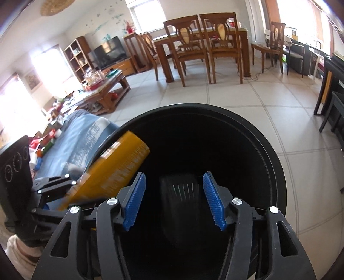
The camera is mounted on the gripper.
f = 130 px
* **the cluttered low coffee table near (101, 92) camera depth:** 1.7 m.
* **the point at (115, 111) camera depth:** 2.0 m.
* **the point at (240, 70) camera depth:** 1.5 m.
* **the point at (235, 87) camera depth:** 1.5 m.
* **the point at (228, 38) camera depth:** 1.2 m.
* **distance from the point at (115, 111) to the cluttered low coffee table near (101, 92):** 0.4 m.
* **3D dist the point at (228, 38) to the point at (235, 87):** 0.7 m.
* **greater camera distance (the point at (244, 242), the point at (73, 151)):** The point at (73, 151).
